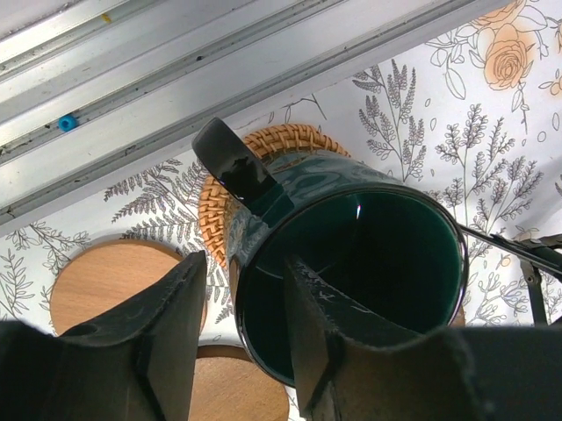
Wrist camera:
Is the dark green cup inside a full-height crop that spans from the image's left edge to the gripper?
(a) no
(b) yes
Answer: (a)
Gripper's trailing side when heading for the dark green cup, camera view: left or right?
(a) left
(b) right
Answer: (a)
